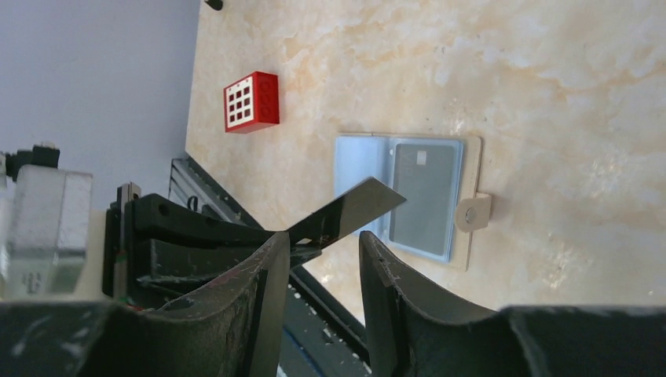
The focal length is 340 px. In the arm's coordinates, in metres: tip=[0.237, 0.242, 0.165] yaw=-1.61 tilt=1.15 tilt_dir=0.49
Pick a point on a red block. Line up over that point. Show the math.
Red block: at (250, 94)
Going straight down, the gripper lands at: (477, 224)
Gap right in the picture: about -0.268 m
Gap up in the picture: about 0.150 m
Picture right, in the arm's axes = (cos(yaw), sin(yaw)) = (cos(-1.61), sin(-1.61)) = (-0.039, -0.999)
Picture up, in the arm's axes = (-sin(yaw), cos(yaw)) = (0.999, -0.039)
Move = gap right * picture right + gap up * picture up = -0.268 * (-0.039, -0.999) + 0.150 * (0.999, -0.039) = (0.160, 0.262) m
New position = tip + move = (0.237, 0.242) + (0.160, 0.262) = (0.397, 0.504) m
Length of the move = sqrt(0.160^2 + 0.262^2) = 0.307 m
Lined up before the move (within 0.02 m)? 0.307 >= 0.02, so no
